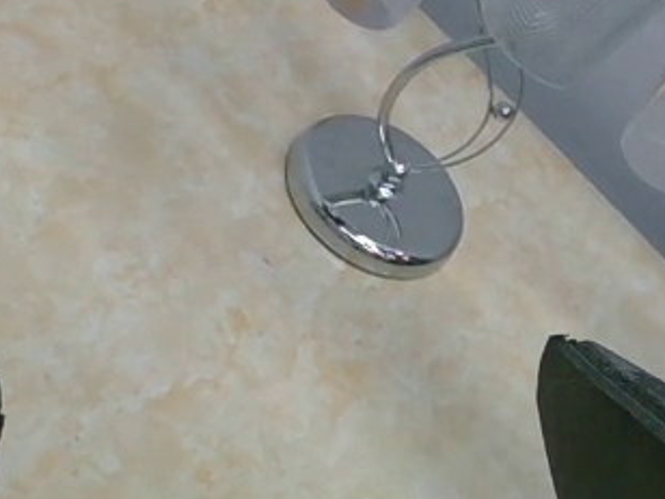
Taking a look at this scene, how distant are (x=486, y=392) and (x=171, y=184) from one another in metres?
0.264

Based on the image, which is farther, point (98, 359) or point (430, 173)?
point (430, 173)

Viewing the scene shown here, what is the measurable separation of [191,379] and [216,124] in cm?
22.3

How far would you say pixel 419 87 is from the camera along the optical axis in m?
0.852

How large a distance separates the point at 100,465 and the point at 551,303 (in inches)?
15.83

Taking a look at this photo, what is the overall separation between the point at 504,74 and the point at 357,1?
0.372m

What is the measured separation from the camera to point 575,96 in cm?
90.4

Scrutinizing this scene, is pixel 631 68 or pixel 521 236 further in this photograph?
pixel 631 68

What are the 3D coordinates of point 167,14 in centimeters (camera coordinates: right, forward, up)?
(-13.4, 74.9, 19.1)

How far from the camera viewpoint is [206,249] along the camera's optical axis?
622 millimetres

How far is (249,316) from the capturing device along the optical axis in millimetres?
606

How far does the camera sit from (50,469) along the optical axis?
48.3 cm

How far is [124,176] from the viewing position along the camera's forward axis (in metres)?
0.627

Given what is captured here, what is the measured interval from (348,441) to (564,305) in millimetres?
260

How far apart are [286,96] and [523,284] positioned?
243 mm

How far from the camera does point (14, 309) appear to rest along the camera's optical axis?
1.733 ft

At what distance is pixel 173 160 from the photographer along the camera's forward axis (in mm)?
656

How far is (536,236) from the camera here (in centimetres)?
80.1

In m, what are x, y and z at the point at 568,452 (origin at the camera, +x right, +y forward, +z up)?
(0.034, 0.138, -0.030)

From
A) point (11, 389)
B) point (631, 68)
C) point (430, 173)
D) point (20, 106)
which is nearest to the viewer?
point (11, 389)

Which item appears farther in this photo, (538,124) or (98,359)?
(538,124)

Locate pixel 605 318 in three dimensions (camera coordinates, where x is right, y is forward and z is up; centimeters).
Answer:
(22.2, 77.6, -5.6)

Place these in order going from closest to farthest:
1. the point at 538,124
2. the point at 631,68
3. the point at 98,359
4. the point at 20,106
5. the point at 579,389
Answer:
the point at 579,389, the point at 98,359, the point at 20,106, the point at 631,68, the point at 538,124
